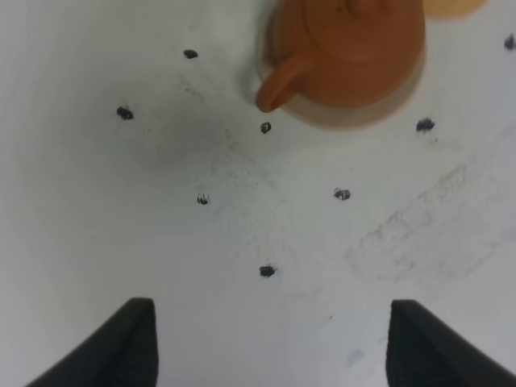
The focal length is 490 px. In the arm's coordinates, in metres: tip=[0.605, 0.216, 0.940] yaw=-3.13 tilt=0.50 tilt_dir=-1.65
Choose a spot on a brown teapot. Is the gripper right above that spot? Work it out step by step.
Brown teapot: at (344, 52)
Where the gripper would land: (252, 269)
Error right in the image ≈ 0.048 m
Error up in the image ≈ 0.118 m
Image right, in the arm's axes = (cos(yaw), sin(yaw)) = (cos(-3.13), sin(-3.13)) = (-1.000, -0.012)
Image up, in the arm's axes = (-sin(yaw), cos(yaw)) = (0.012, -1.000)
Move = error right × image right + error up × image up = 0.048 × (-1.000, -0.012) + 0.118 × (0.012, -1.000) = (-0.047, -0.119) m
New position = tip + move = (0.605, 0.216) + (-0.047, -0.119) = (0.558, 0.097) m
Length of the move = √((-0.047)² + (-0.119)²) = 0.128 m
Lined up (within 0.02 m)? 0.128 ≥ 0.02, so no
